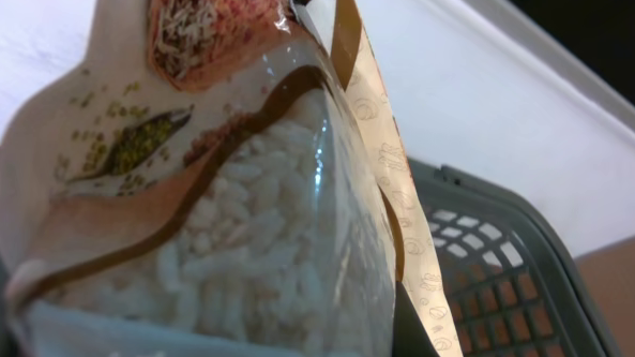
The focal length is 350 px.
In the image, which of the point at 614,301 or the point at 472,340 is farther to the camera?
the point at 614,301

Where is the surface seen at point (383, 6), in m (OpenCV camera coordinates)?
(0.053, -0.136, 0.275)

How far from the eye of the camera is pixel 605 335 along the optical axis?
0.307 metres

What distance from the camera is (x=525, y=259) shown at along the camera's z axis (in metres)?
0.368

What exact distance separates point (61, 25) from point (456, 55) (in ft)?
1.087

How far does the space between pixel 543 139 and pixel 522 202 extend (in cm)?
12.1

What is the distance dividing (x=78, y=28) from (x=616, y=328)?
0.975 meters

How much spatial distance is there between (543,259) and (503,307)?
6.9 cm

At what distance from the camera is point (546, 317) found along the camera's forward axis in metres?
0.338

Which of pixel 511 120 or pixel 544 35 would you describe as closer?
pixel 544 35

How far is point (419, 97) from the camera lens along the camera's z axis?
0.354 m

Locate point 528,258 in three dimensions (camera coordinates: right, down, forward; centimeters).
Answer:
(22.7, 8.6, 36.5)

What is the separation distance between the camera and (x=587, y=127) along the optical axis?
1.349ft

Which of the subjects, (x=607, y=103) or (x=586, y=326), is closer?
(x=586, y=326)

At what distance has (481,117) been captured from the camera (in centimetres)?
38.4

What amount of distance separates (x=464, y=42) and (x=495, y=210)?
166 millimetres

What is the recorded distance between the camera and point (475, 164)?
1.496 feet

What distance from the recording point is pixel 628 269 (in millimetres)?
683

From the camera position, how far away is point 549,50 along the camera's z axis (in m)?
0.356

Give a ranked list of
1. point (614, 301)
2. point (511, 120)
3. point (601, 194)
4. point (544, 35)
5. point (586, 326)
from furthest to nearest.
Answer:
point (614, 301), point (601, 194), point (511, 120), point (544, 35), point (586, 326)

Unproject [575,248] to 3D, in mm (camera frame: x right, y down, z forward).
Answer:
(559, 151, 730)

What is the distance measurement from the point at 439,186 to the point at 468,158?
0.556ft

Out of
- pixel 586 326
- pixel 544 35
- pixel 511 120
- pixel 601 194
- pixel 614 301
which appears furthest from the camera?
pixel 614 301
